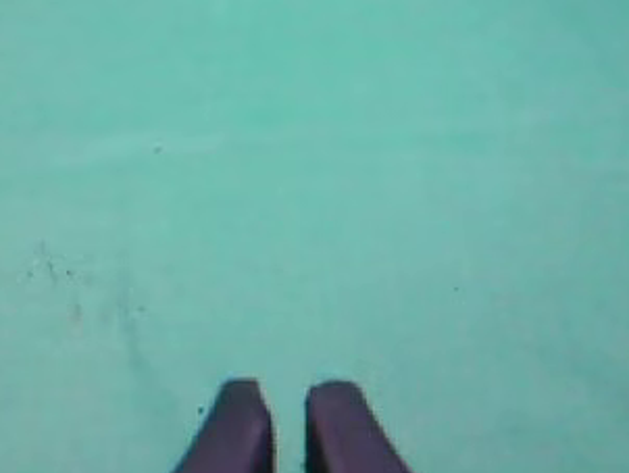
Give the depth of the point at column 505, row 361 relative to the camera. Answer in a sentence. It's 30.6 cm away.
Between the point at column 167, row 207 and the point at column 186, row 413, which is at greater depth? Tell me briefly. Farther: the point at column 167, row 207
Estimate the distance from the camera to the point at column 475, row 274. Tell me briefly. Maybe 33.4 cm.
